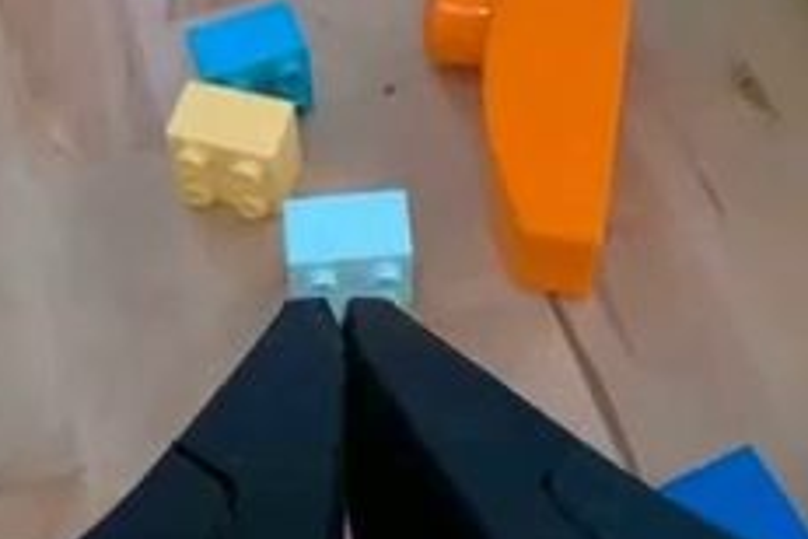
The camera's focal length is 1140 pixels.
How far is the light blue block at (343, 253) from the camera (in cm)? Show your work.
Real size ≈ 3.2 cm
Endpoints: (286, 258), (412, 248)
Apparent size = sqrt((412 - 286)^2 + (258 - 248)^2) = 126 px
Depth = focal length * real size / apparent size = 1140 * 3.2 / 126 = 29.0 cm
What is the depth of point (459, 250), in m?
0.318
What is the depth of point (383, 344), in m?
0.094
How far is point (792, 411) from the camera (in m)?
0.283
